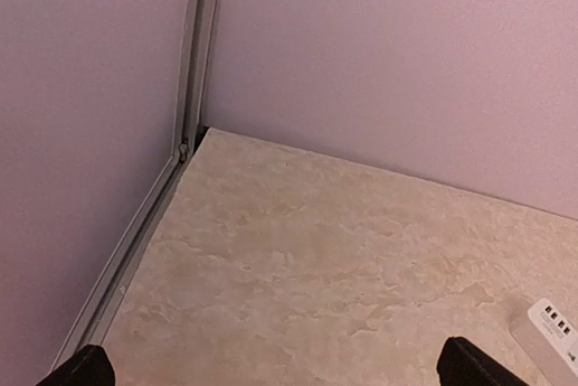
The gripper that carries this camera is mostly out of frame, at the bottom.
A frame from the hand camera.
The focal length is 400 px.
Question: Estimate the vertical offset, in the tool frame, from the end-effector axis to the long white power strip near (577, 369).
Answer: Down by 18.9 cm.

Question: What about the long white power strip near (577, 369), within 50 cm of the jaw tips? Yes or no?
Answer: Yes.

